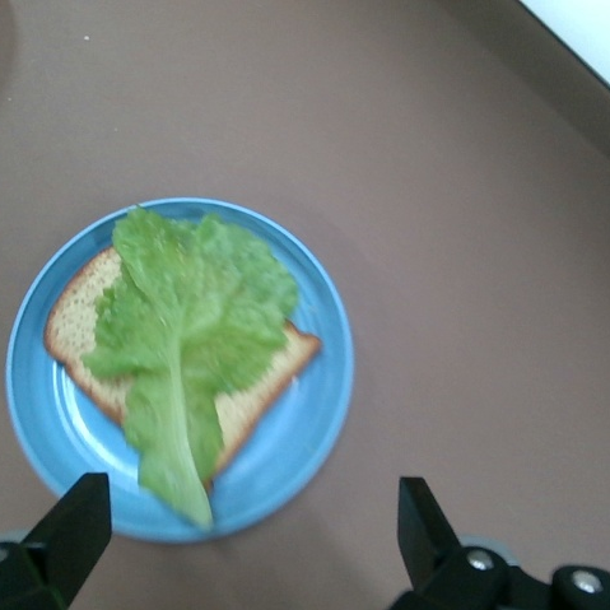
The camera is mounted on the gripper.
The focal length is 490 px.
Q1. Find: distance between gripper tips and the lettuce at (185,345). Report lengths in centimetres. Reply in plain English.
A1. About 11.8 centimeters.

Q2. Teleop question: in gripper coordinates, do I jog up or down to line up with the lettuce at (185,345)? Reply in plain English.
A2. It's up.

